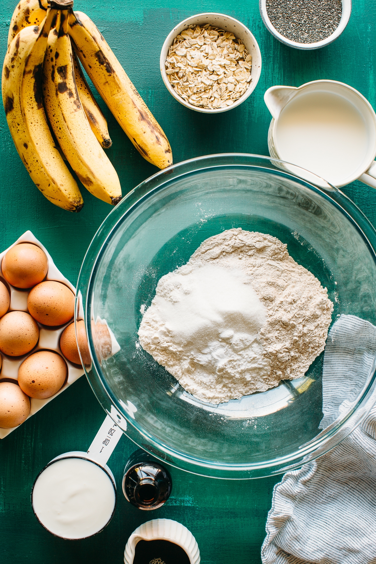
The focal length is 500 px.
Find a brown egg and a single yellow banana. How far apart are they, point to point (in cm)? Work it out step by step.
Brown egg: at (42, 374), depth: about 45.0 cm
Single yellow banana: at (74, 118), depth: about 43.2 cm
Difference in the image plane: about 22.6 cm
Depth difference = 45.0 - 43.2 = 1.8 cm
Distance = sqrt(difference in the image plane^2 + depth difference^2) = sqrt(22.6^2 + 1.8^2) = 22.7 cm
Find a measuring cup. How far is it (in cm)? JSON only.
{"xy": [78, 488], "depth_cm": 47.0}
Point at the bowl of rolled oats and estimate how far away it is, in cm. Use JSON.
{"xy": [211, 62], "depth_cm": 46.0}
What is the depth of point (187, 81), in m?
0.464
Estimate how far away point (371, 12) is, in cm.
50.2
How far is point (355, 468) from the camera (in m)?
0.484
